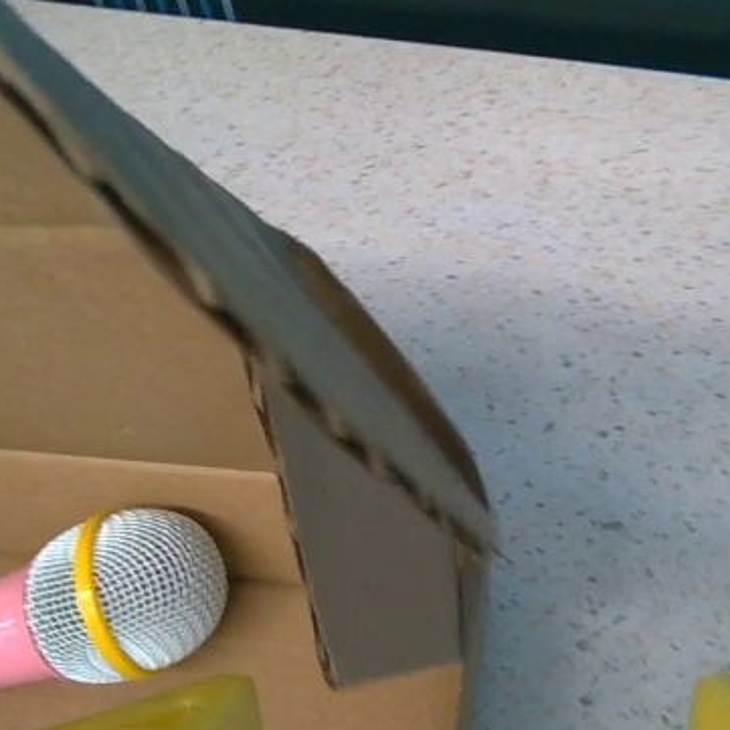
**Poking the microphone at pixel (120, 599) so it moves away from the image's vertical centre line: right or left side?**
right

**If the microphone at pixel (120, 599) slid a bit leftward in the camera's view, would the room between it and the gripper become larger or smaller?**
larger

